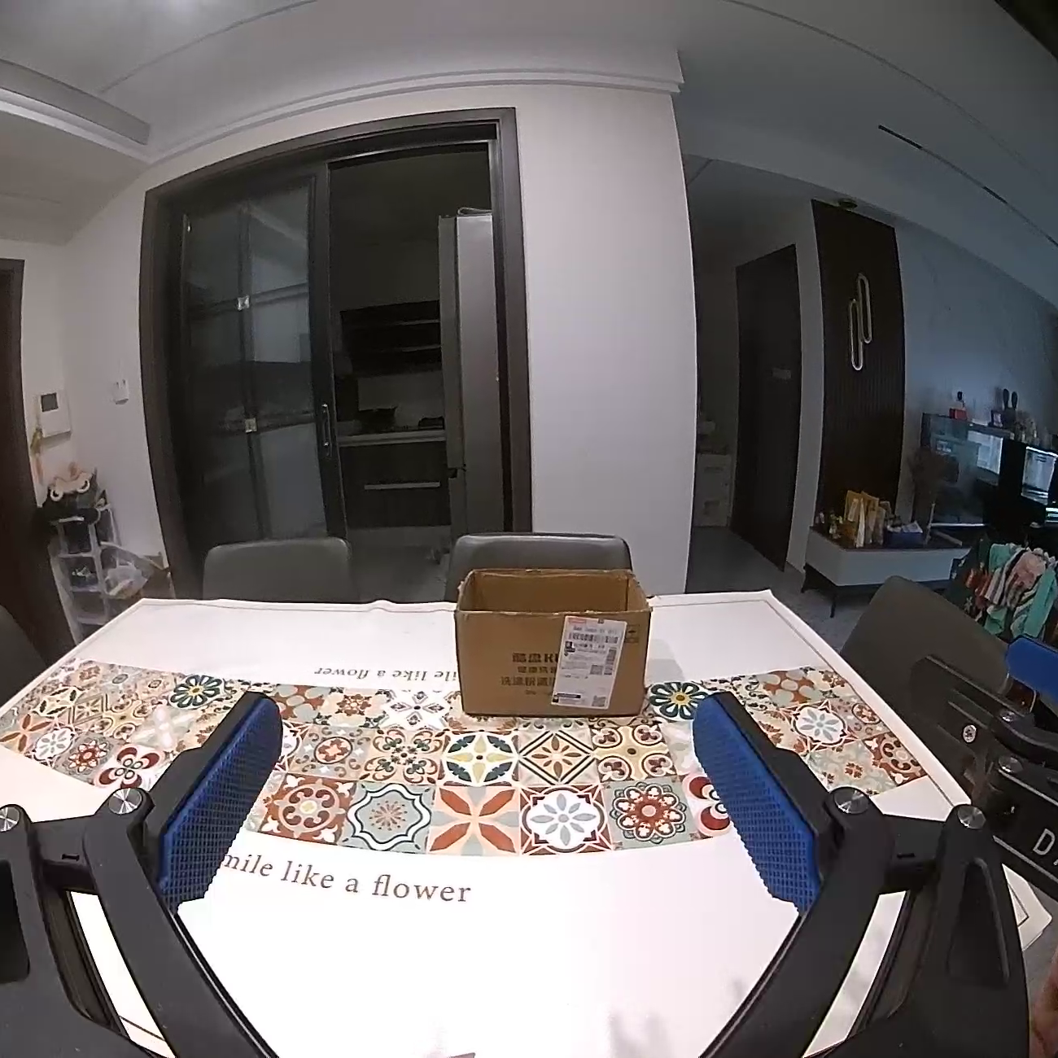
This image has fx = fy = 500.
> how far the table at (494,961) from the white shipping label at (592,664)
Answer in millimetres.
358 millimetres
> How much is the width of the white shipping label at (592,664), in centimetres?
7.4 centimetres
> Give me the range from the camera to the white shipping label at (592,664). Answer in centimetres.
57.8 centimetres
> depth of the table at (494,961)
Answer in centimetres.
30.1 centimetres
